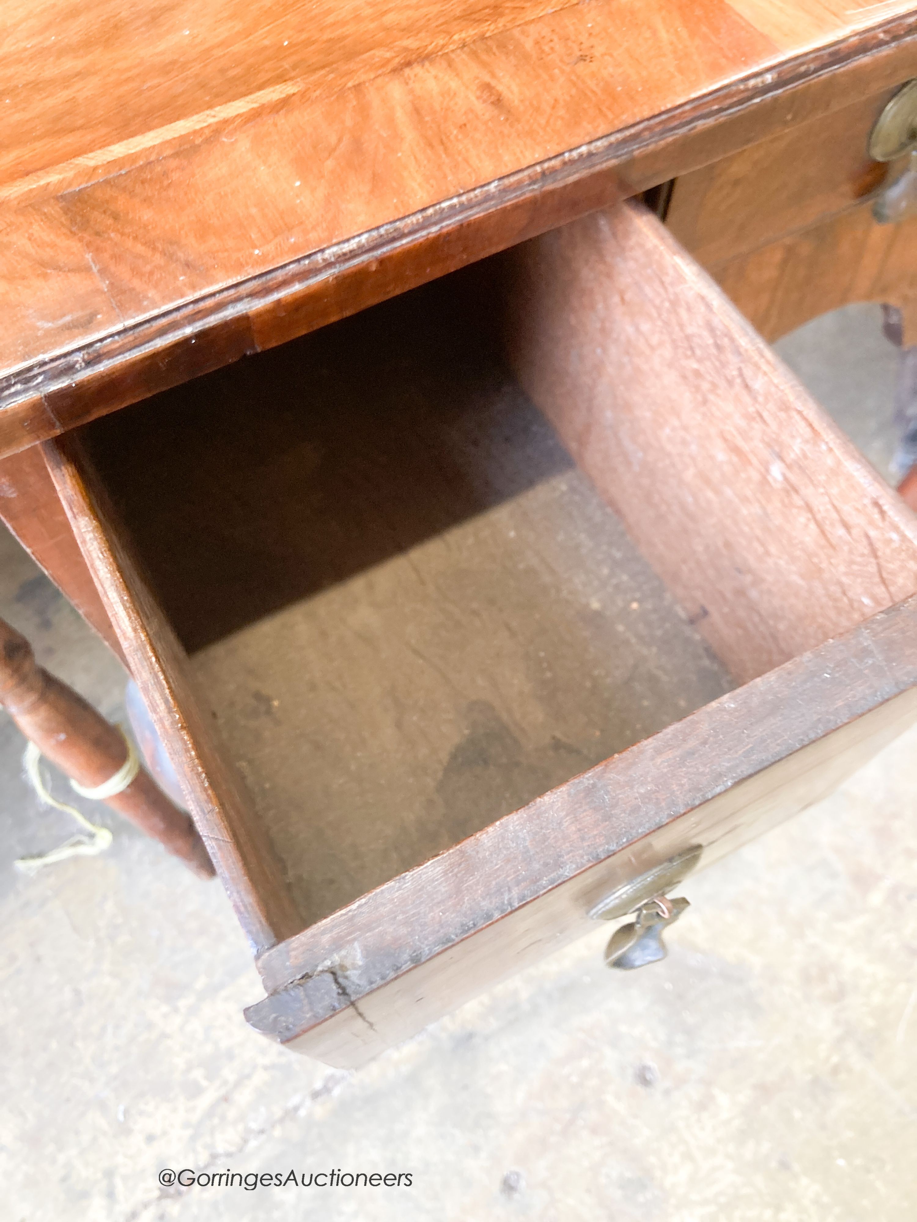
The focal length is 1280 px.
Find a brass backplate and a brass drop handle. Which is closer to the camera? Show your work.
Brass backplate: pixel (647, 885), depth ≈ 39.2 cm
Brass drop handle: pixel (646, 912), depth ≈ 44.0 cm
Comparison: 39.2 < 44.0
Answer: brass backplate
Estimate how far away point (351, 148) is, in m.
0.393
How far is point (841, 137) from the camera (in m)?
0.460
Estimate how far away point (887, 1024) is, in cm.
64.7
